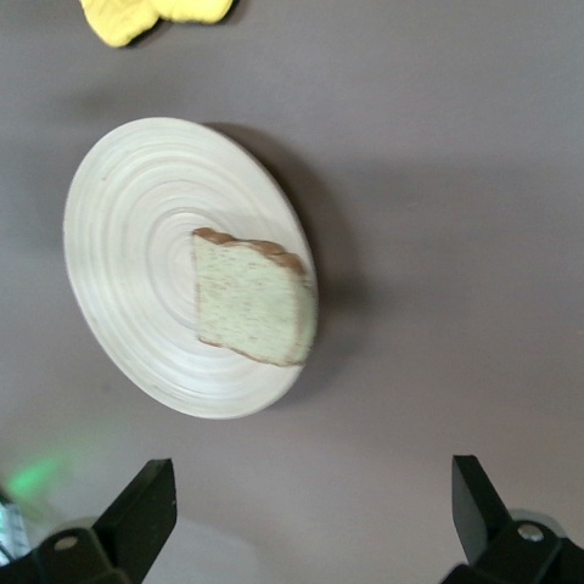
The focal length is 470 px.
**Which half of the frame is the worse place to drop a tool that must not touch the part of the plate @ <159, 179>, right or left?**
left

**To spot the plate @ <159, 179> near the end of an edge-to-edge sweep of the photo, should the sweep begin at the left or right edge?**
right

